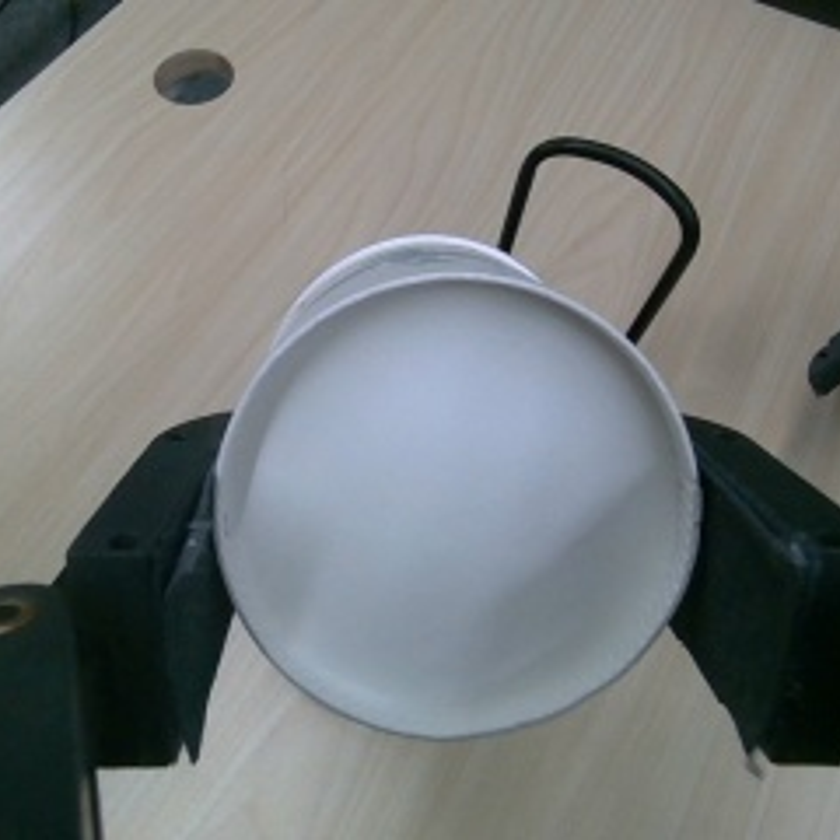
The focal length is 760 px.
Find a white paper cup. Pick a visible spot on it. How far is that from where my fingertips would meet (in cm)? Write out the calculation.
Where the fingertips would meet: pixel (436, 470), depth ≈ 11.4 cm
White paper cup: pixel (460, 491), depth ≈ 8.4 cm
Ahead = object depth − fingertip depth = 8.4 − 11.4 = -3.0 cm
Right of the fingertips ≈ 0.0 cm
Down from the fingertips ≈ 0.0 cm
Straight-line distance = √(ahead² + right² + down²) = √((-3.0)² + 0.0² + 0.0²) = 3.0 cm
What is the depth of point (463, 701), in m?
0.087
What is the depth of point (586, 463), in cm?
8.4
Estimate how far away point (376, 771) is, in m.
0.295
